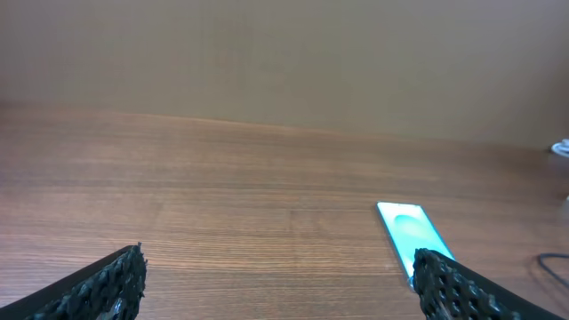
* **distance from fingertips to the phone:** 0.334 m
